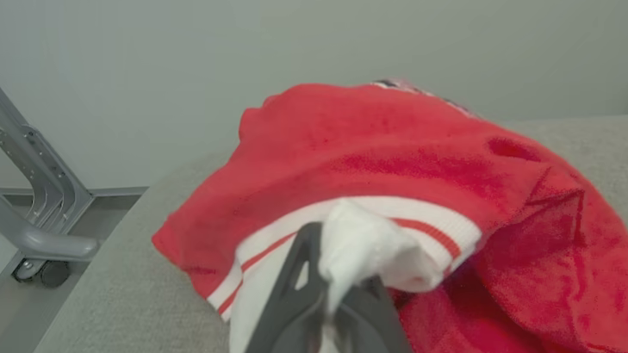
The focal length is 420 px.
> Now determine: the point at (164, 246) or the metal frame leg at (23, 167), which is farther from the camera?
metal frame leg at (23, 167)
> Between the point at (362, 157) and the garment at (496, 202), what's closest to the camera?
garment at (496, 202)
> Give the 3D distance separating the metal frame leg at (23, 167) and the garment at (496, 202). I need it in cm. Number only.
88.3
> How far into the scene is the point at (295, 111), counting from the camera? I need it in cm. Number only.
17.1
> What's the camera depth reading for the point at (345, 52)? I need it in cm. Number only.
57.0
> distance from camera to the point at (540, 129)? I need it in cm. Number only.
29.2
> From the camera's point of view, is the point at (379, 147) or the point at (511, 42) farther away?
point at (511, 42)
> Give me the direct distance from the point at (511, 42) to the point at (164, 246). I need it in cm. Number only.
48.9
